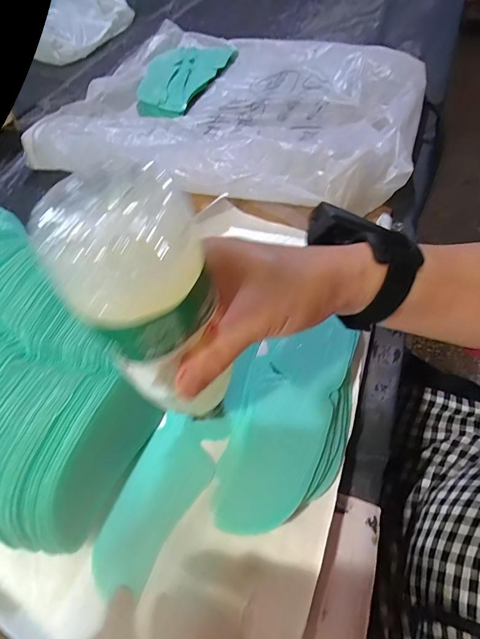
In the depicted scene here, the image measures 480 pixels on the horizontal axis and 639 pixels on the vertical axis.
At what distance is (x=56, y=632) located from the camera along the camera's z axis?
24.7 cm

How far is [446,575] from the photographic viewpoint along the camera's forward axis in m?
0.304

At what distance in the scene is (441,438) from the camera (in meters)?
0.436

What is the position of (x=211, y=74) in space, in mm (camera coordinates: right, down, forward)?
(-50, -430, 650)

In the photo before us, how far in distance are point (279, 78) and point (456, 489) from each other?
2.152ft

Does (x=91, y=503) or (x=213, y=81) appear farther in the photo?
(x=213, y=81)

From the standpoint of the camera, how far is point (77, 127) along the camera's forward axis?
51.8 centimetres

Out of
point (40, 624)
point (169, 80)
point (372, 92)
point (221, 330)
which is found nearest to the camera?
point (221, 330)

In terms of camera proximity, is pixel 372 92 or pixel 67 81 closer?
pixel 372 92

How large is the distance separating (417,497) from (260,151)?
42.3cm

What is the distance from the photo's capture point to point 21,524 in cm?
25.4

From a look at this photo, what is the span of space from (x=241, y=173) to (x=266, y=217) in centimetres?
5.9

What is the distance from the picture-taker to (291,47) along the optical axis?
69.1cm

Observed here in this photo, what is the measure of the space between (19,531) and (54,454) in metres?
0.053

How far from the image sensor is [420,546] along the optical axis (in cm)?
34.4

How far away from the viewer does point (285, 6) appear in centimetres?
88.8

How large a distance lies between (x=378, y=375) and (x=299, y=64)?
1.877 feet

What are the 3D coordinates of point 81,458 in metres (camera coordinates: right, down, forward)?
(-0.116, 0.102, 0.273)

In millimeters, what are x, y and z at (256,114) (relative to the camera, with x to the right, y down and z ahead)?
(25, -310, 559)

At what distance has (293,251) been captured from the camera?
9.06 inches

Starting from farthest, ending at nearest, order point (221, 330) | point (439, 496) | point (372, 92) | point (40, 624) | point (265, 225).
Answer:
point (372, 92)
point (265, 225)
point (439, 496)
point (40, 624)
point (221, 330)

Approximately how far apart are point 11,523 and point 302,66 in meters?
0.737

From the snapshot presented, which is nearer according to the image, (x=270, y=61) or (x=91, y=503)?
(x=91, y=503)
